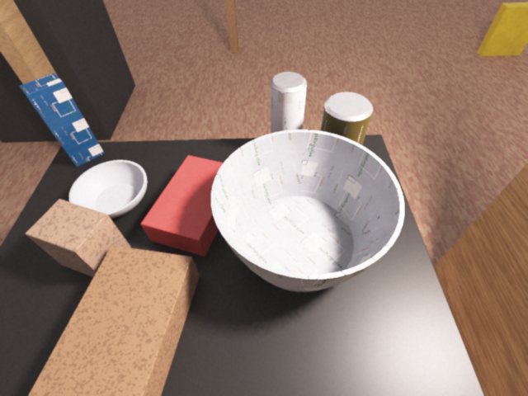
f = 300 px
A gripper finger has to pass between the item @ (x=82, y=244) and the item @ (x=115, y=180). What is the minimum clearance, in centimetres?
0.8
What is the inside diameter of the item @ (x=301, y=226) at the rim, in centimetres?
20.5
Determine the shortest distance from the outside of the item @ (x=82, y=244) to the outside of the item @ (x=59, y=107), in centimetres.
15.2
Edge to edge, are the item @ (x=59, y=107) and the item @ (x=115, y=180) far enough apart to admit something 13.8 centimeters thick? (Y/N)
N
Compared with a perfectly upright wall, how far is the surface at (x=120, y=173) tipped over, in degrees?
40
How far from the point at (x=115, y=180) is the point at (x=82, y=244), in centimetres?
17.4
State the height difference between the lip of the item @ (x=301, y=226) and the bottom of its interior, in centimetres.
10.2
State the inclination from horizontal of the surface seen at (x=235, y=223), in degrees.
72
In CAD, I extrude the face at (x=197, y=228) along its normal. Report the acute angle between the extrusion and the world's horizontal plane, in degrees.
90
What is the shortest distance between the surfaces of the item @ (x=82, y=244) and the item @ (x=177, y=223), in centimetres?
2.8
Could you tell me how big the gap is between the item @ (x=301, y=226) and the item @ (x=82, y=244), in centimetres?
13.2
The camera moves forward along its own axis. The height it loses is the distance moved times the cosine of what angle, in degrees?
39
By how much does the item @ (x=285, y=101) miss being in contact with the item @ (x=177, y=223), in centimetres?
8.7
